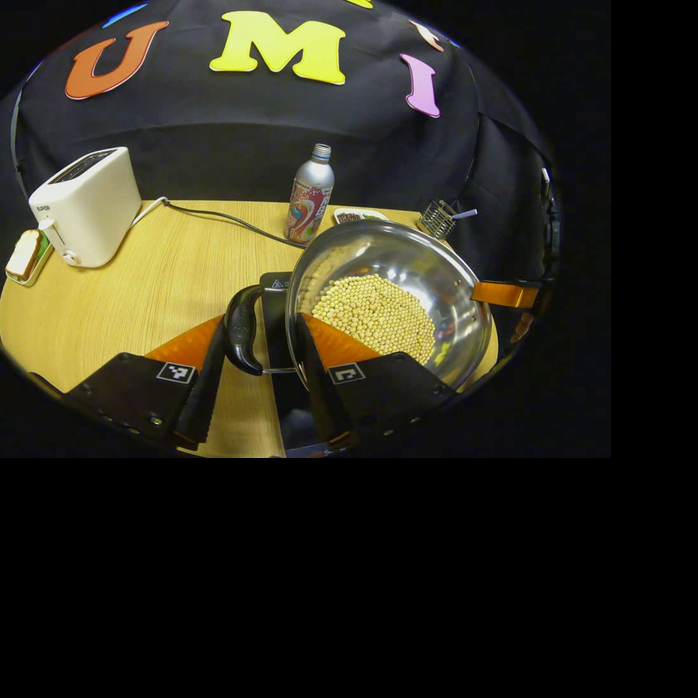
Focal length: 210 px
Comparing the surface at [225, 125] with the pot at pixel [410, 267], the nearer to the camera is the pot at pixel [410, 267].
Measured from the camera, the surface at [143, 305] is 18 centimeters away.
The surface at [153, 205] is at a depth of 33 centimeters.
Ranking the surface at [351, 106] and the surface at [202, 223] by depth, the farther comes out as the surface at [351, 106].
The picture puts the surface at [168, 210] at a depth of 34 centimeters.
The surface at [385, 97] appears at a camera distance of 47 centimeters.
